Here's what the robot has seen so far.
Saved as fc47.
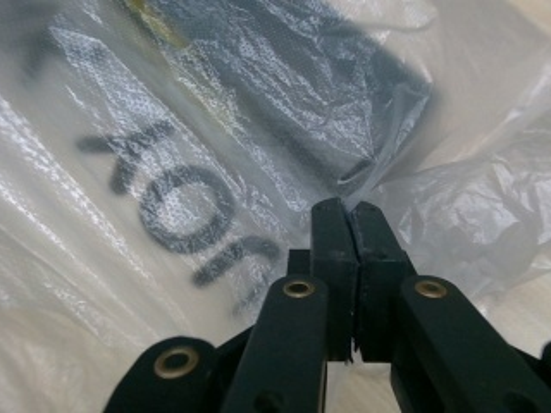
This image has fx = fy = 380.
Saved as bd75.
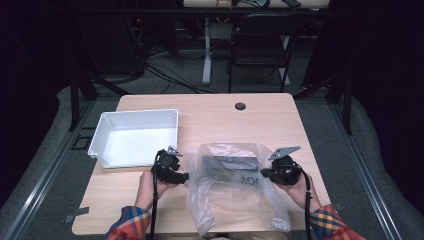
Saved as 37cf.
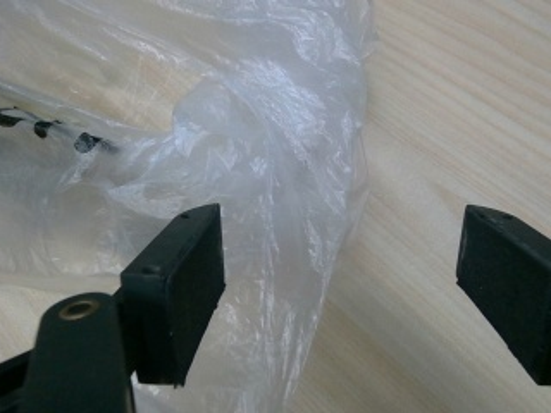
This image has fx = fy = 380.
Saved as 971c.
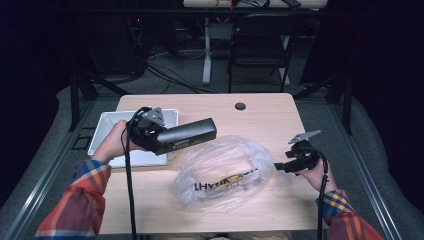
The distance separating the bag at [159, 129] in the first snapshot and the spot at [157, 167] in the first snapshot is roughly 0.020 metres.
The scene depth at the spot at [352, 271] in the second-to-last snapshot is 0.160 metres.
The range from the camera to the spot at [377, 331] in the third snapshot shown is 0.150 metres.
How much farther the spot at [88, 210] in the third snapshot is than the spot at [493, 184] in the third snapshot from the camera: 0.029 metres.
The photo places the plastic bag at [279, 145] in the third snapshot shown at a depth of 0.182 metres.
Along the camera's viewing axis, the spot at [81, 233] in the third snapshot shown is 0.186 metres out.
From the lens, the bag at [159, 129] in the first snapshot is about 0.186 metres away.
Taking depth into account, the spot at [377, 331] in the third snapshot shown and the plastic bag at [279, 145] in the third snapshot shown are 0.095 metres apart.
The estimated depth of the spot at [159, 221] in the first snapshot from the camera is 0.173 metres.
